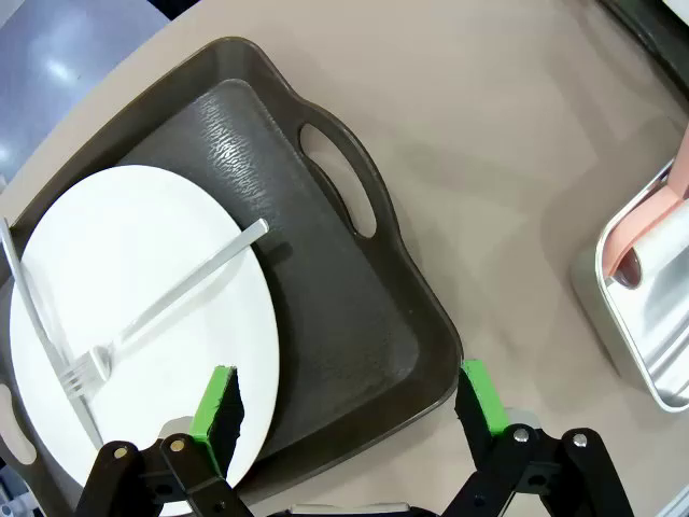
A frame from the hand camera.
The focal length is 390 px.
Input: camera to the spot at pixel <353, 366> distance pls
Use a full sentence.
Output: In this image, the depth of the spot at pixel <353, 366> is roughly 23.2cm.
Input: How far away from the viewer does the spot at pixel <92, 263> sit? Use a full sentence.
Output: Along the camera's viewing axis, the spot at pixel <92, 263> is 25.4cm out.
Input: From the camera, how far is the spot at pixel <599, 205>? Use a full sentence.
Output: The spot at pixel <599, 205> sits 22.7cm from the camera.
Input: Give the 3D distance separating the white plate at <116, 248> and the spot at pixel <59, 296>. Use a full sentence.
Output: The segment joining the white plate at <116, 248> and the spot at pixel <59, 296> has a length of 7.4cm.
